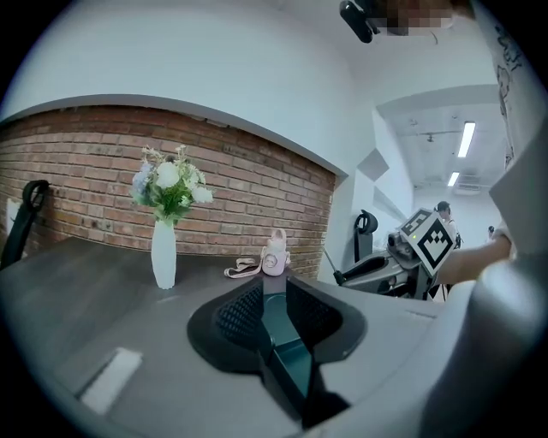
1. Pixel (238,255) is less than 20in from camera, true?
no
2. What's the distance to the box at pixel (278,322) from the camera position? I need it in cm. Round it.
~22cm
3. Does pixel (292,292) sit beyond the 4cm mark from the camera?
yes
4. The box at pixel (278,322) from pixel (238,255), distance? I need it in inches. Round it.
~20in
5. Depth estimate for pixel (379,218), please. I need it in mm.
~1697mm
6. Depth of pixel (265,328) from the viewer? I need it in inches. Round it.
~7in
